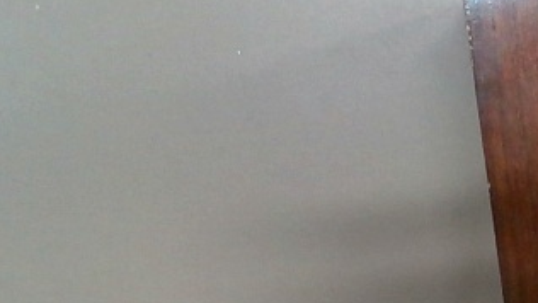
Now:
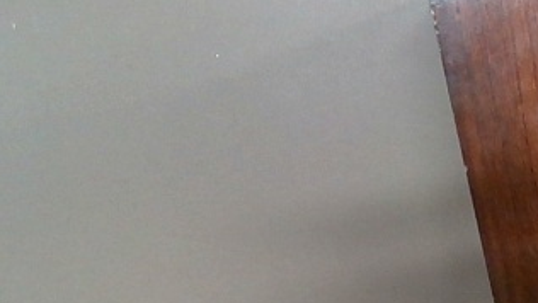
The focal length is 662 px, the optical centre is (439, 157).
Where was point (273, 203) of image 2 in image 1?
[282, 203]
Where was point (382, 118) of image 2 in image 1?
[398, 126]
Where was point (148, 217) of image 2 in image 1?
[157, 208]
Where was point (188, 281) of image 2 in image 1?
[191, 275]
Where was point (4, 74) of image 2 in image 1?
[23, 54]
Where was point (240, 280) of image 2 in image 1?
[244, 277]
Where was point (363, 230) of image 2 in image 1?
[371, 237]
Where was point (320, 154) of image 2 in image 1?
[334, 157]
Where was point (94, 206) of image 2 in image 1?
[103, 193]
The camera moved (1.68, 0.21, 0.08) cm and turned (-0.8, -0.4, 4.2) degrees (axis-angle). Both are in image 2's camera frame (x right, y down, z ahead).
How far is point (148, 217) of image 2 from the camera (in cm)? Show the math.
Same point in image 1: (157, 208)
Lens distortion: small
Corrected for the turn = (157, 208) rotated by (0.8, 0.4, -4.2) degrees = (167, 219)
Shift in x = 167 - 148 = 19 px
Pixels from centre = 167 - 439 = -272 px
Depth = (focal length * move right - pixels from centre * move ahead) / shift = (662 * 1.68 - (-272) * 0.08) / 19 = (1112.16 - (-21.76)) / 19 = 1133.92 / 19 = 59.7 cm
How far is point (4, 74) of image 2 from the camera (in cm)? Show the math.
Same point in image 1: (23, 54)
Lens distortion: too large to triangulate
Estimated depth ≈ 58.2 cm
